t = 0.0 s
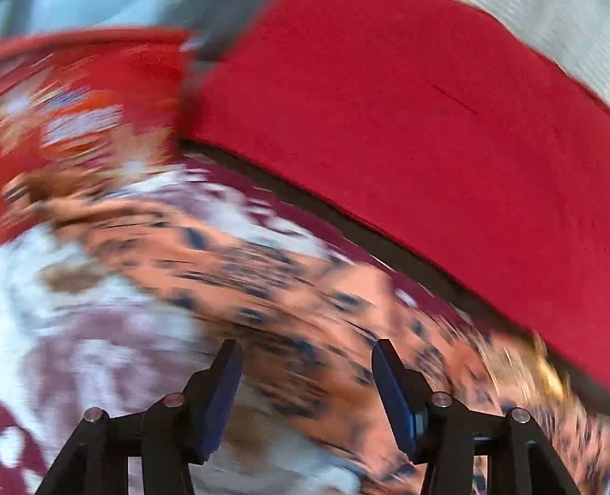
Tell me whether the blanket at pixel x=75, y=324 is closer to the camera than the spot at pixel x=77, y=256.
Yes.
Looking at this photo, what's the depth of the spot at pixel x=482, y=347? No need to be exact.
27 cm.
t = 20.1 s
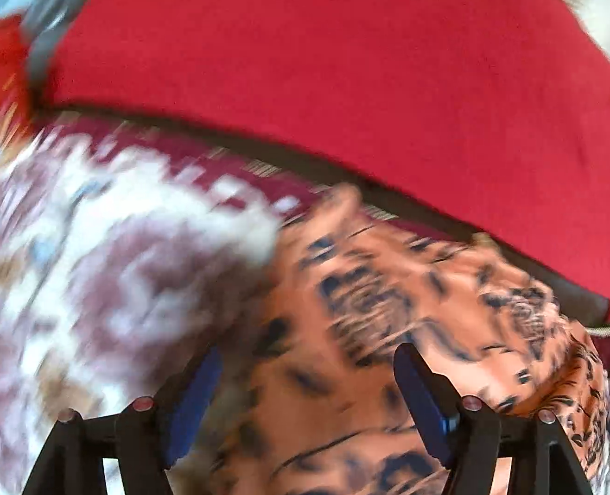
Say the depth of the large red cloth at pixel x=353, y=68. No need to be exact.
28 cm.
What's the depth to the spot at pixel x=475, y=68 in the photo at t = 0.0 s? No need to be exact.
30 cm.
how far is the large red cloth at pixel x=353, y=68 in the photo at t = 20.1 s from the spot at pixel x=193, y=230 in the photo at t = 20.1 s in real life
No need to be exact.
25 cm.
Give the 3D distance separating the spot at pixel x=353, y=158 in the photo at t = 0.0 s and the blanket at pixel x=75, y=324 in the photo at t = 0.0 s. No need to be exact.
35 cm.
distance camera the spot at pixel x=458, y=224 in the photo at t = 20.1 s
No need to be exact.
33 cm.
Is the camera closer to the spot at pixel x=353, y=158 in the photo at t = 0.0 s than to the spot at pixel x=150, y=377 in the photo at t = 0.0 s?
No.
